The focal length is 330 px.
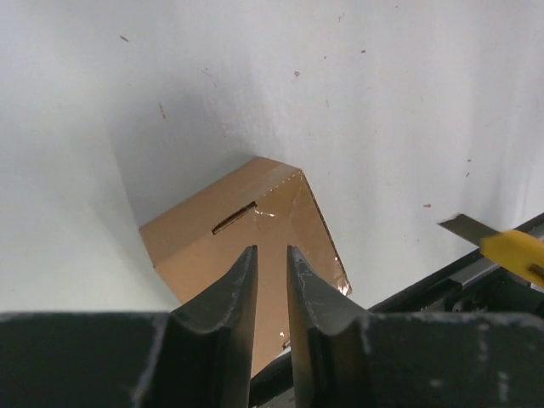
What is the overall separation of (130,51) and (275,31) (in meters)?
0.101

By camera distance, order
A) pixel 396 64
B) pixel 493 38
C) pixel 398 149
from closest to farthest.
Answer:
pixel 396 64, pixel 398 149, pixel 493 38

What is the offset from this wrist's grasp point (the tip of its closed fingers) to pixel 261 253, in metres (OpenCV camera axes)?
(-0.006, 0.011, 0.055)

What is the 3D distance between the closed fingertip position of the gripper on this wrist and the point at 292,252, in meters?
0.016

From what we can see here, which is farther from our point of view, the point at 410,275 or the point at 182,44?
the point at 410,275

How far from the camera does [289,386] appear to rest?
1.096 feet

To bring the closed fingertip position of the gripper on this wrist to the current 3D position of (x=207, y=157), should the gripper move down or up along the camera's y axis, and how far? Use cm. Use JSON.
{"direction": "up", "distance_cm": 5.2}

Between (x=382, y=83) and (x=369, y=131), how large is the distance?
0.043m

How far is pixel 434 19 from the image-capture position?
1.000ft

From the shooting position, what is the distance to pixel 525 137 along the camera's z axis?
16.97 inches

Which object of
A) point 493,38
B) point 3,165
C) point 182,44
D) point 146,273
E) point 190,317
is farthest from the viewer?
point 493,38

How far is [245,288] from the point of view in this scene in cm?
9.7

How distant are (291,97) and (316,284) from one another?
18.9cm

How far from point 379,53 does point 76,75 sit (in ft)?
0.763

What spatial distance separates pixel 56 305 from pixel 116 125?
0.399 ft

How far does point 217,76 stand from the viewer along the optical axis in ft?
0.736

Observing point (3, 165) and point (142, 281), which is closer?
point (3, 165)

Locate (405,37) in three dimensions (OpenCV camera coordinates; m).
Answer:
(0.117, -0.151, 0.294)

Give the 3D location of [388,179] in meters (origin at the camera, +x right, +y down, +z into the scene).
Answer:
(0.112, -0.027, 0.328)

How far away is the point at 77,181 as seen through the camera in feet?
0.657

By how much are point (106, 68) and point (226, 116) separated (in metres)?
0.079

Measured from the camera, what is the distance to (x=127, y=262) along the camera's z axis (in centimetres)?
22.6

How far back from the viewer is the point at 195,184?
0.775ft

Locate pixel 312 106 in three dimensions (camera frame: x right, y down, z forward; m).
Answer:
(0.030, -0.080, 0.266)

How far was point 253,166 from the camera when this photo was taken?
0.789 ft

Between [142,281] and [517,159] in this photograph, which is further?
[517,159]

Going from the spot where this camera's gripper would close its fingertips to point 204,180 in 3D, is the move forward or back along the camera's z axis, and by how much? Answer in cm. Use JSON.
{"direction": "forward", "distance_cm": 8.9}
